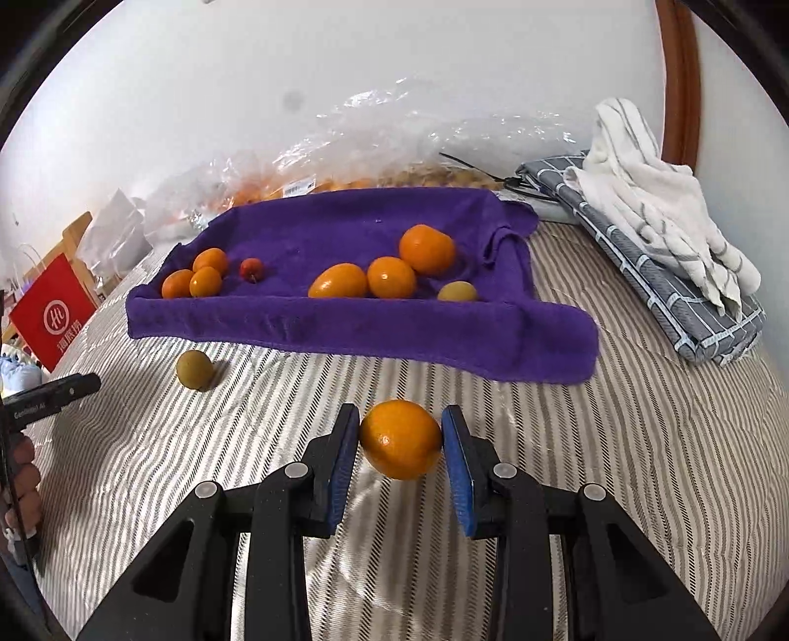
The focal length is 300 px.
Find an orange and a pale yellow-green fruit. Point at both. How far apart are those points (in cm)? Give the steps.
Orange: pixel (401, 439), depth ≈ 10.4 cm
Pale yellow-green fruit: pixel (457, 292), depth ≈ 18.3 cm
Difference across the image ≈ 7.2 cm
Depth difference = 18.3 − 10.4 = 7.9 cm
Distance = √(difference across the image² + depth difference²) = √(7.2² + 7.9²) = 10.7 cm
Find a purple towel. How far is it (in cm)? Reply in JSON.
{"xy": [355, 331], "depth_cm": 17.6}
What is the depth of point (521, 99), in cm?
30.0
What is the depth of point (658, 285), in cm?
16.9
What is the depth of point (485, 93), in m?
0.304
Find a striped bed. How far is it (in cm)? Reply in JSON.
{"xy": [641, 444], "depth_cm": 12.0}
